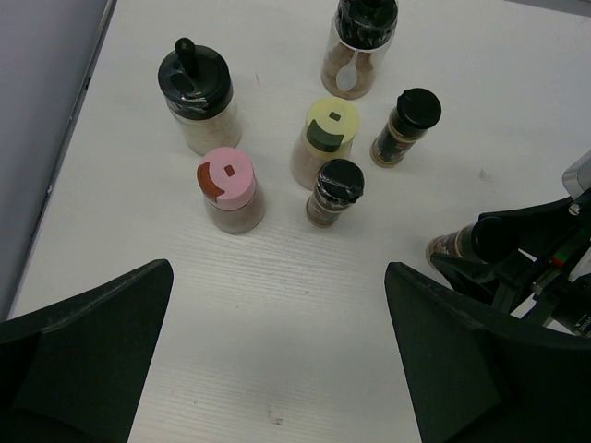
<question>Depth reading at the pale-yellow-capped jar near 324,138?
(1) 154 millimeters (2) 39 millimeters (3) 78 millimeters (4) 306 millimeters</question>
<answer>4</answer>
<question>I'd like the distance from the camera to the black flip cap.
(1) 302 millimeters (2) 586 millimeters (3) 1137 millimeters (4) 2206 millimeters</question>
<answer>1</answer>
<question>Depth to the pink-capped jar near 229,189, please.
(1) 542 millimeters (2) 292 millimeters (3) 157 millimeters (4) 1008 millimeters</question>
<answer>2</answer>
<question>What's the distance from my viewpoint to the spoon-lid jar near 363,41?
(1) 521 millimeters (2) 789 millimeters (3) 1197 millimeters (4) 343 millimeters</question>
<answer>4</answer>
<question>What's the minimum gripper opening that fits around the black flip cap?
(1) 195 millimeters (2) 64 millimeters (3) 37 millimeters (4) 112 millimeters</question>
<answer>2</answer>
<question>I'm wondering how far the spoon-lid jar near 363,41 is from the black flip cap near 196,97.
(1) 273 millimeters (2) 169 millimeters (3) 441 millimeters</question>
<answer>2</answer>
